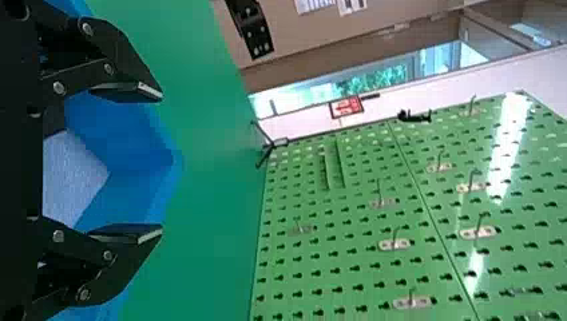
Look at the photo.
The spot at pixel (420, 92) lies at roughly 1411 mm from the camera.
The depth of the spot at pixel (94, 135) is 346 mm.
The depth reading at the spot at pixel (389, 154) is 1009 mm.
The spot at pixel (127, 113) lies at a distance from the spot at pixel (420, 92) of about 1404 mm.
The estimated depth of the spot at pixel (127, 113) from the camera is 328 mm.
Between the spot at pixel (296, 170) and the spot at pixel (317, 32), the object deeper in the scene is the spot at pixel (317, 32).
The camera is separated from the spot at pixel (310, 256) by 793 mm.
